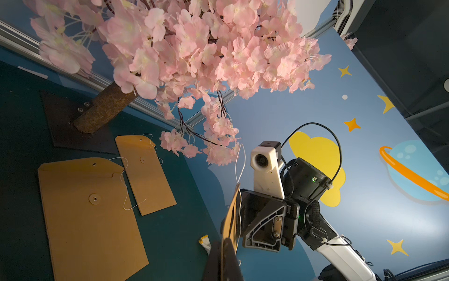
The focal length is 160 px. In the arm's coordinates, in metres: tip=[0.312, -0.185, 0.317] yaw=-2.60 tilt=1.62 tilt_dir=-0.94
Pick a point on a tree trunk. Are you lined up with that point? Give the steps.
Tree trunk: at (111, 101)
Where the gripper would land if lowered straight down: (221, 242)
Offset right in the picture ~ -0.182 m
Offset up in the picture ~ 0.295 m
Picture right, in the arm's axes = (cos(yaw), sin(yaw)) = (cos(-2.60), sin(-2.60)) = (-0.857, -0.516)
Picture up, in the arm's axes = (-sin(yaw), cos(yaw)) = (0.516, -0.857)
Move = offset right * picture right + offset up * picture up = -0.182 * (-0.857, -0.516) + 0.295 * (0.516, -0.857) = (0.308, -0.159) m
Goal = tip + move = (0.312, -0.185) + (0.308, -0.159) = (0.620, -0.344) m
Distance to move = sqrt(0.308**2 + (-0.159)**2) = 0.347 m
Lined up (within 0.02 m)? 0.347 >= 0.02, so no
